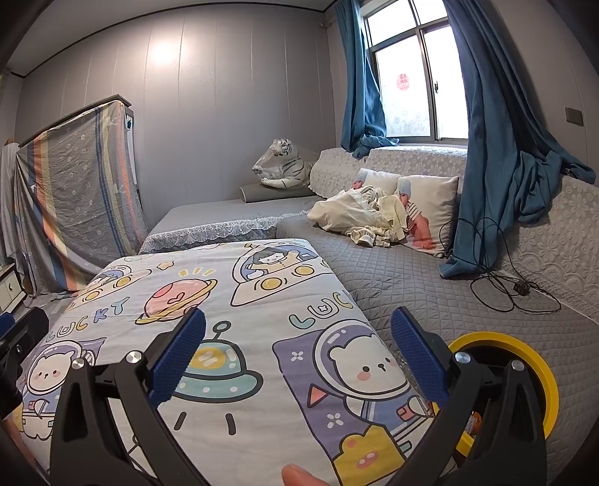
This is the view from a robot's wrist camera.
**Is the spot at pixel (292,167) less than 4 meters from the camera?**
Yes.

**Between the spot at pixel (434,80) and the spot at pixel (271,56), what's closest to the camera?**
spot at pixel (434,80)

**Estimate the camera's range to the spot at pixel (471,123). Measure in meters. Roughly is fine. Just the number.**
0.8

